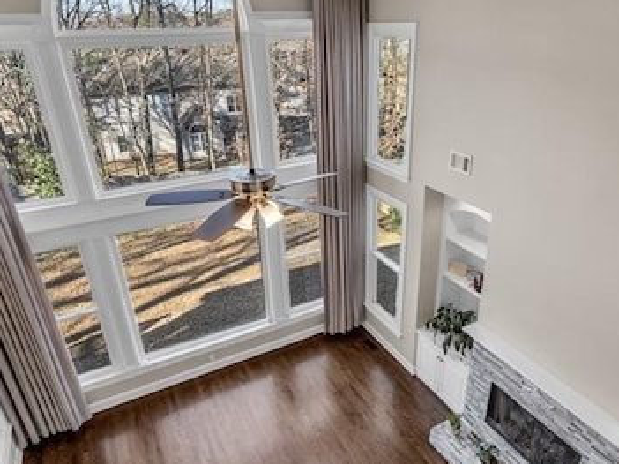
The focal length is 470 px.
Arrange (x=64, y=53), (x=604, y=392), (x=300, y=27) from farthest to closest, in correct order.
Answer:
(x=300, y=27) > (x=64, y=53) > (x=604, y=392)

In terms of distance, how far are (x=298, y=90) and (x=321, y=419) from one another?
3.61 meters

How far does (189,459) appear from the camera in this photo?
15.5 feet

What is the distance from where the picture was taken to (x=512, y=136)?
140 inches

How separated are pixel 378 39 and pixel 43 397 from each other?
4.97 metres

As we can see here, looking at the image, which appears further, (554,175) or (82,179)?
(82,179)

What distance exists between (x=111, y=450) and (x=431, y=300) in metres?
3.71

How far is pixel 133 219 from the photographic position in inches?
190

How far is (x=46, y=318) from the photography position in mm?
4515

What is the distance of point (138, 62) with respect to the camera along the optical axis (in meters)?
4.45

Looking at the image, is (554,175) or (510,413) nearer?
(554,175)

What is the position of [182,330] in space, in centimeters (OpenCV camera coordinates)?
(-153, 120, 578)

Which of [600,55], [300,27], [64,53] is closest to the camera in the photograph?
[600,55]

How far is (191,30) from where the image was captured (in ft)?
14.6

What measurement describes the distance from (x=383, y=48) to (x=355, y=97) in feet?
1.91

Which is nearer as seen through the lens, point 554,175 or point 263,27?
point 554,175

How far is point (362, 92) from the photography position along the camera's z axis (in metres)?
5.09

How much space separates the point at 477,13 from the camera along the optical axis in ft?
11.8

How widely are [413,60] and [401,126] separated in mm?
736

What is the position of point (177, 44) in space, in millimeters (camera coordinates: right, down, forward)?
(-1233, -1769, 4472)

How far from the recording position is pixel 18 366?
4507 millimetres

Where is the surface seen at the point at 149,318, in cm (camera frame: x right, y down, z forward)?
(-187, 101, 560)

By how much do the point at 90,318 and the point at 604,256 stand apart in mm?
4830
